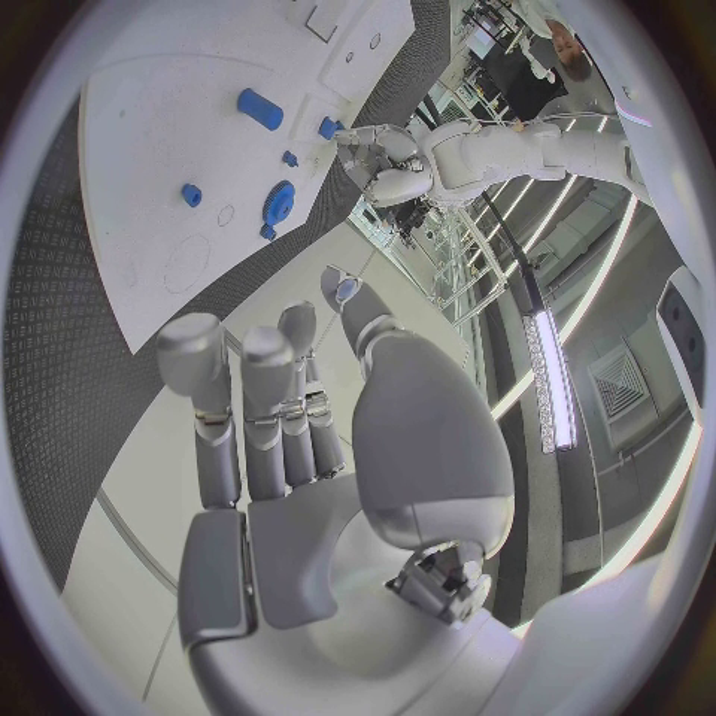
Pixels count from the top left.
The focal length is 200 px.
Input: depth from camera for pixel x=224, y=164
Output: 13.6 cm
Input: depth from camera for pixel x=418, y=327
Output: 122.1 cm
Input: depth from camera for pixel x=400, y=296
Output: 122.2 cm
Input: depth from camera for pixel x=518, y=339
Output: 193.9 cm
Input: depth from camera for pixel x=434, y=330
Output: 126.5 cm
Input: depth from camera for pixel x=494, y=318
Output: 243.0 cm
